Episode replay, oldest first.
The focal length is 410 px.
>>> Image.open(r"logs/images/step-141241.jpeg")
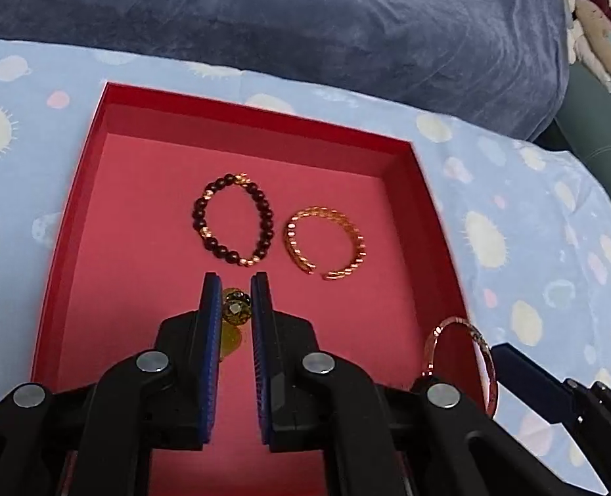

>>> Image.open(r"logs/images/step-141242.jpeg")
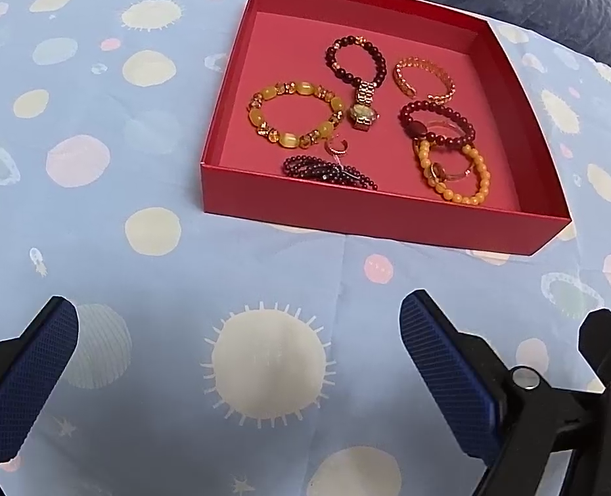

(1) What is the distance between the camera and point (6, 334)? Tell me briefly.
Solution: 18.1 cm from the camera.
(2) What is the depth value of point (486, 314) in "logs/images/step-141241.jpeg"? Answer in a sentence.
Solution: It's about 32.4 cm away.
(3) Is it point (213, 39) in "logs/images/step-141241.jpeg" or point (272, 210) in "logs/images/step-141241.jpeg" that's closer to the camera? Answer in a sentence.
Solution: Point (272, 210) in "logs/images/step-141241.jpeg" is nearer.
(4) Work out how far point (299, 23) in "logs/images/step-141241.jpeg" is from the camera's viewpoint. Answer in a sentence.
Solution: The camera is 69.8 cm from point (299, 23) in "logs/images/step-141241.jpeg".
